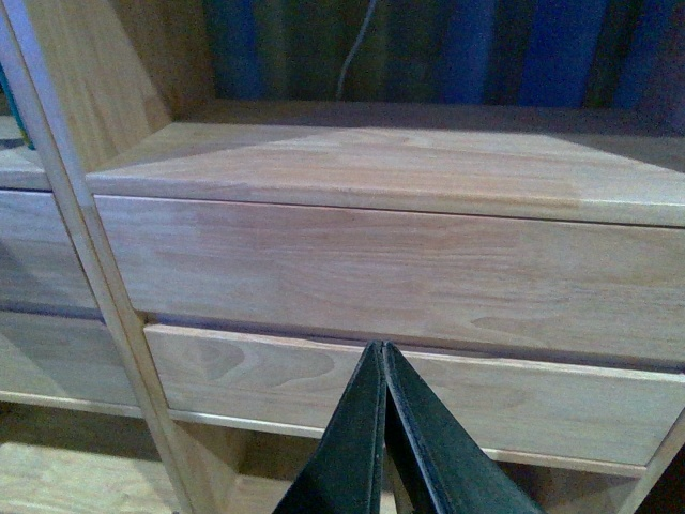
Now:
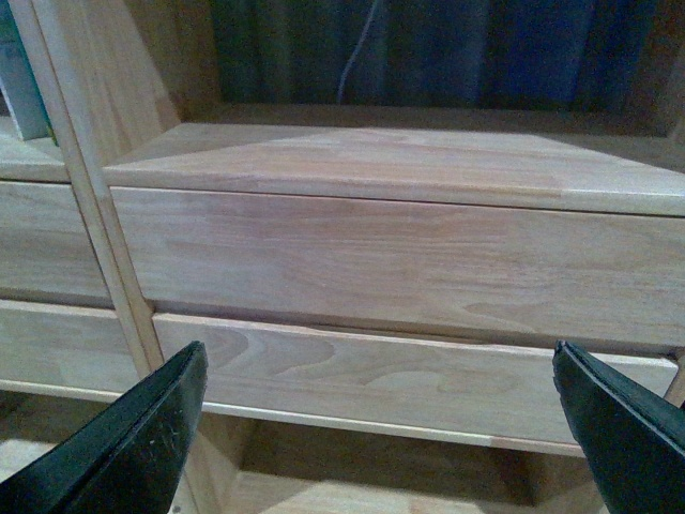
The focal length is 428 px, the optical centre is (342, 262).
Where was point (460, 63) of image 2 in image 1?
[465, 57]
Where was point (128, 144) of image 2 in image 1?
[114, 148]
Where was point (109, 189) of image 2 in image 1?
[93, 197]
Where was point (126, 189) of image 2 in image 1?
[111, 197]
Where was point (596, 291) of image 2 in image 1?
[613, 306]
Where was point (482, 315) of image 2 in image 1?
[490, 329]
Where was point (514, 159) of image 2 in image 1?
[525, 163]
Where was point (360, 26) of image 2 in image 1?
[360, 18]
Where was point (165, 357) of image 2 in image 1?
[158, 368]
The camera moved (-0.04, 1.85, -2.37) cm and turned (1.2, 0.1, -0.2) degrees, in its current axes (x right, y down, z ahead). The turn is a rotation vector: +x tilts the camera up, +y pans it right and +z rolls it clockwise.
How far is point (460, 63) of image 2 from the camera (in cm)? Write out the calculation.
Same point in image 1: (465, 57)
Lens distortion: small
With the camera's turn undone = (465, 57) rotated by (-1.2, -0.1, 0.2) degrees = (464, 68)
Shift in y = 68 - 63 = 5 px, too small to triangulate
Depth ~ 63.4 cm
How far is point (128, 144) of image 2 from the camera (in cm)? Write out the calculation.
Same point in image 1: (114, 148)
Lens distortion: small
With the camera's turn undone = (114, 148) rotated by (-1.2, -0.1, 0.2) degrees = (115, 157)
Shift in x = 115 - 128 = -13 px
Pixels from centre = 115 - 342 = -227 px
Depth = (focal length * move right - pixels from centre * move ahead) / shift = (428 * (-0.04) - (-227) * (-2.37)) / (-13) = (-17.12 - 537.99) / (-13) = -555.11 / (-13) = 42.7 cm
